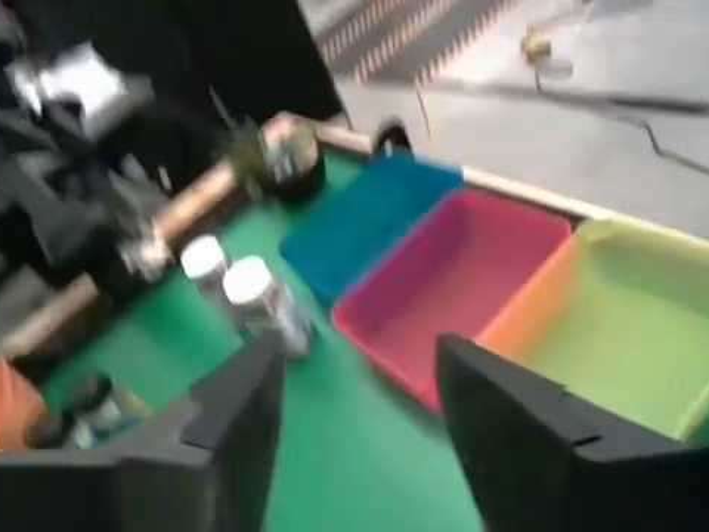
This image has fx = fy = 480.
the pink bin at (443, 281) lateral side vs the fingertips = Right.
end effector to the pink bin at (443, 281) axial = 35.6 cm.
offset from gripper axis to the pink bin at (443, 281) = Right by 11.7 cm, down by 12.6 cm.
